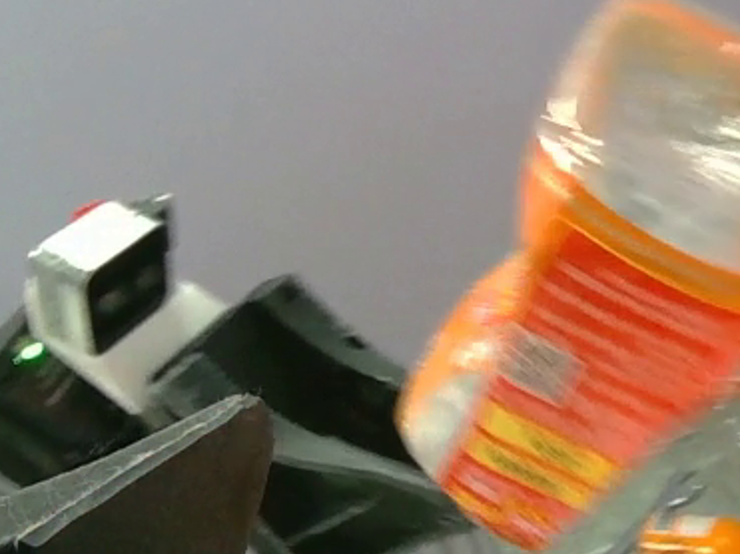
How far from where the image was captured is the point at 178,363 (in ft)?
1.093

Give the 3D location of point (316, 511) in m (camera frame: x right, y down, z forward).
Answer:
(-0.018, 0.085, 0.323)

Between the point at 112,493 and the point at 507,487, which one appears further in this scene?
the point at 507,487

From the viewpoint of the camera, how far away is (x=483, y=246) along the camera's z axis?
0.777 meters

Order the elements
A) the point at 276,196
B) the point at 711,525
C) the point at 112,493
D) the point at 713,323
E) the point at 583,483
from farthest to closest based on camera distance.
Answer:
the point at 276,196
the point at 711,525
the point at 583,483
the point at 713,323
the point at 112,493

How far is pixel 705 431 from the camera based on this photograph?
756mm

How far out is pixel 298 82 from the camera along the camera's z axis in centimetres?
69.3

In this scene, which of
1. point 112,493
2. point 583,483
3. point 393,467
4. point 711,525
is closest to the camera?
point 112,493

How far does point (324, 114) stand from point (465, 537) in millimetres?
429

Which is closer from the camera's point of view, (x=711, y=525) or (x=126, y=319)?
(x=126, y=319)

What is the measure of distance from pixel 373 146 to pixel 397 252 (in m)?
0.097

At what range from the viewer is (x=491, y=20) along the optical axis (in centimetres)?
69.3

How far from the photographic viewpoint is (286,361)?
1.161ft

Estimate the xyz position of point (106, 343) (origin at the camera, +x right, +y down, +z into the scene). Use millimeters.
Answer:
(-91, 24, 333)

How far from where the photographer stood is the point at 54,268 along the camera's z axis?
314 millimetres

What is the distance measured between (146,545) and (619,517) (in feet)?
2.342

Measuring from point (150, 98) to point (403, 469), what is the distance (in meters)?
0.458

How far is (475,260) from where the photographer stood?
30.79 inches

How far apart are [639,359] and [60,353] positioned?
0.242 metres

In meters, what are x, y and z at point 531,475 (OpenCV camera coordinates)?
(0.039, 0.048, 0.205)

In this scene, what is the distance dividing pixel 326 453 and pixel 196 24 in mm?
445

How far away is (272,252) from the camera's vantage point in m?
0.749

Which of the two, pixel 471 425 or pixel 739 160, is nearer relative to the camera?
pixel 739 160
